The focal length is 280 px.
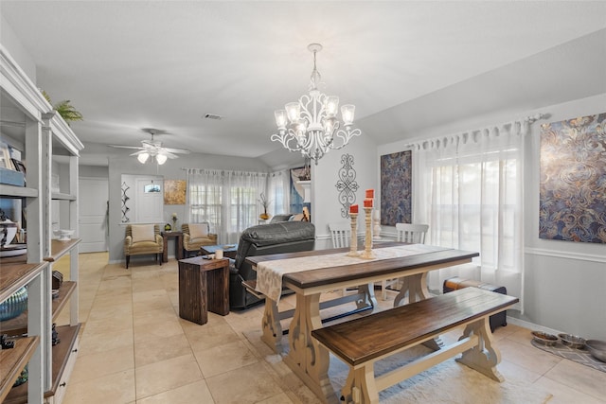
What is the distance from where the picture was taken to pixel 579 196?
2.54m

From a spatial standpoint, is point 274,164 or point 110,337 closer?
point 110,337

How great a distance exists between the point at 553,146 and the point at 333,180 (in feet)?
8.35

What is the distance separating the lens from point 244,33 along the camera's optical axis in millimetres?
1959

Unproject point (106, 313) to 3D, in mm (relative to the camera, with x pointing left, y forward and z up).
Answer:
(2261, 3221, -1286)

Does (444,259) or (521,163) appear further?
(521,163)

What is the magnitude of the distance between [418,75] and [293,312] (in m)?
2.61

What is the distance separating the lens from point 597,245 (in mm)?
2469

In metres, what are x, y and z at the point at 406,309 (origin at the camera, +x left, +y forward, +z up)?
(-0.76, 2.06, -0.79)

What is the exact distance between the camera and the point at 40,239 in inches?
52.1

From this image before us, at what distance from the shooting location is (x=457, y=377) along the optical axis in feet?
6.82

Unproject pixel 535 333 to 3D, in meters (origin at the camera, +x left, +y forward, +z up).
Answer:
(-2.26, 2.72, -1.28)

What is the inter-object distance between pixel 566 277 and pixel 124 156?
7262 millimetres

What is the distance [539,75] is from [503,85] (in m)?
0.28

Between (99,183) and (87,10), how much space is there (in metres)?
6.98

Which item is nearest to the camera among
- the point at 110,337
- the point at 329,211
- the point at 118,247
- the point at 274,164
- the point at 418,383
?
the point at 418,383

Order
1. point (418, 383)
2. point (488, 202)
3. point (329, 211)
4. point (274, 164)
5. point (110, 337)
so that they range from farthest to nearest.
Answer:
point (274, 164), point (329, 211), point (488, 202), point (110, 337), point (418, 383)

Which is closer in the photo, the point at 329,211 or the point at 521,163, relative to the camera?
the point at 521,163

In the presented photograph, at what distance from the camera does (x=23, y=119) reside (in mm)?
1345

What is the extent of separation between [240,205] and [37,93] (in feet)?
19.1

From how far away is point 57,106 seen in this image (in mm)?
2223

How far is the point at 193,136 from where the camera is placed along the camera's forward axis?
510 centimetres

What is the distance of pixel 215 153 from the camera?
6.74m
